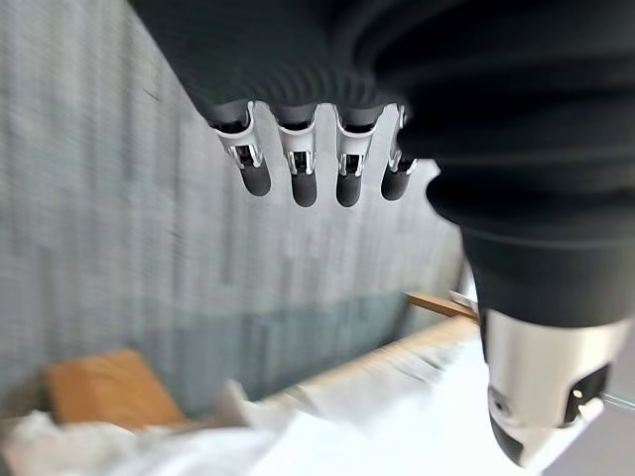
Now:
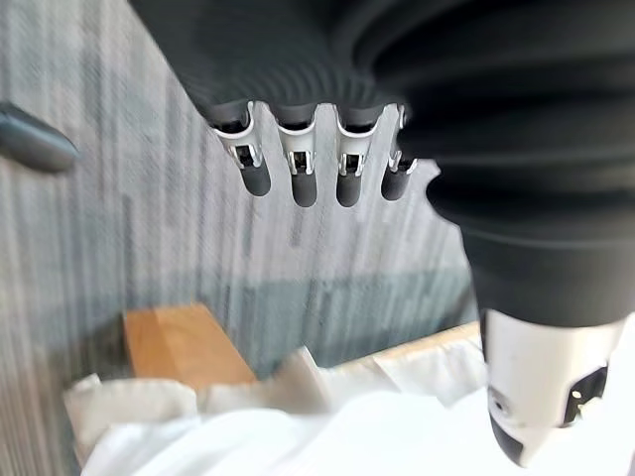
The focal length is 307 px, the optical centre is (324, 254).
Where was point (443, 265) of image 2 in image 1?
[374, 291]
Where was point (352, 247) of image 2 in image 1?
[285, 281]
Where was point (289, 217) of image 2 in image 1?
[218, 257]
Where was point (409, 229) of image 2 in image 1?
[338, 261]
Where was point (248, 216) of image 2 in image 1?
[176, 259]
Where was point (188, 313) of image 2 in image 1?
[112, 361]
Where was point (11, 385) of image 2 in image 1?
out of view
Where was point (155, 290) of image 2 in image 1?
[76, 339]
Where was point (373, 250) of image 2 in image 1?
[306, 282]
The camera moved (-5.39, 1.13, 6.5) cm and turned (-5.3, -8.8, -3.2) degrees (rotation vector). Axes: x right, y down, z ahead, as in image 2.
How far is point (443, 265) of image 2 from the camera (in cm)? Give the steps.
Match in image 1: (374, 291)
Lens distortion: small
Without the rotation = (374, 291) rotated by (5.3, 8.8, 3.2) degrees = (422, 267)
Disparity in x = 422 - 443 = -21 px
Pixels from centre = 422 - 324 = 98 px
Depth = (focal length * move right - pixels from centre * move ahead) / disparity = (307 * (-5.39) - 98 * 6.5) / (-21) = (-1654.73 - 637) / (-21) = -2291.73 / (-21) = 109.1 cm
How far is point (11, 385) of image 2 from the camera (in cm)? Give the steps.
Match in image 1: out of view, so can't triangulate
Depth: about 52.0 cm
